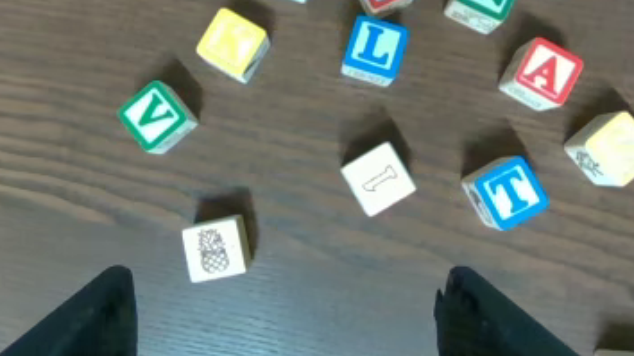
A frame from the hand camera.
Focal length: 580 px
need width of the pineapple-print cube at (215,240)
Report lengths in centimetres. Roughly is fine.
3
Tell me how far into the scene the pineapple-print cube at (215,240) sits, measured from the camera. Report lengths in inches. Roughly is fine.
12
